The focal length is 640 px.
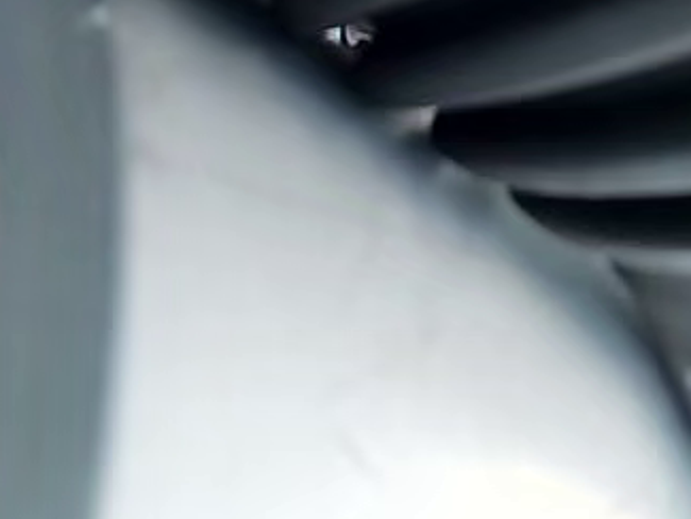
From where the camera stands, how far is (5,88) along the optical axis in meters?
0.06

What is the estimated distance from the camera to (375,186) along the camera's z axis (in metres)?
0.06

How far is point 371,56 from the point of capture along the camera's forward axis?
62mm

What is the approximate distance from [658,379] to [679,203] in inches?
0.91

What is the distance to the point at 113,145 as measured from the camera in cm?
4.8

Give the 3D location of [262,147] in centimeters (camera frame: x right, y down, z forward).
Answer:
(-0.7, -1.0, 5.5)

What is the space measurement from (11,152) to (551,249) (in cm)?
5.7

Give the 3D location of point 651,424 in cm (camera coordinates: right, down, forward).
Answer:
(3.3, 1.8, 7.8)

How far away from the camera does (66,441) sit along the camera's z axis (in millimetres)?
48

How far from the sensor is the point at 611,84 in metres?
0.06

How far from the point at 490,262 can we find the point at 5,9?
0.184 feet

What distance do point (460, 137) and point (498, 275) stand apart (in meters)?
0.01

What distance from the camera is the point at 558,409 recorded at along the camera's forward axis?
7.0 centimetres

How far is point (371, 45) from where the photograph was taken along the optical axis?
0.205ft

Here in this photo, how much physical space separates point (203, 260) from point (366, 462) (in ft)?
0.07

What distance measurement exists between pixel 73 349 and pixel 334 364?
2.2cm

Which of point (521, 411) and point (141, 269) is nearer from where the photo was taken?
point (141, 269)

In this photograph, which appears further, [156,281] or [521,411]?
[521,411]

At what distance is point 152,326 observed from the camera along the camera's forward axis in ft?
0.15

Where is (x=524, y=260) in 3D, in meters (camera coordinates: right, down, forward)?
(0.019, 0.000, 0.072)
